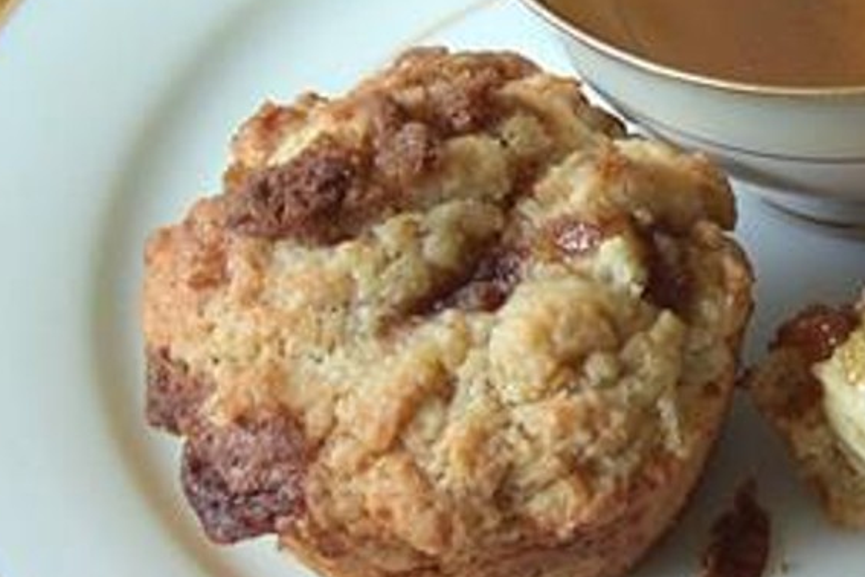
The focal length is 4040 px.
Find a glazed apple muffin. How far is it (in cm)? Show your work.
Location: (449, 336)
Endpoints: (148, 357), (745, 315)
Span in pixels = √((745 - 148)² + (357 - 315)²) = 598 px
Real span ≈ 6.4 cm
Depth = focal length × real span / span in pixels = 4040 × 6.4 / 598 = 43.2 cm
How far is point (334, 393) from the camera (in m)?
0.42
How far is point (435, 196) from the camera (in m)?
0.44
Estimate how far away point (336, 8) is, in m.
0.49
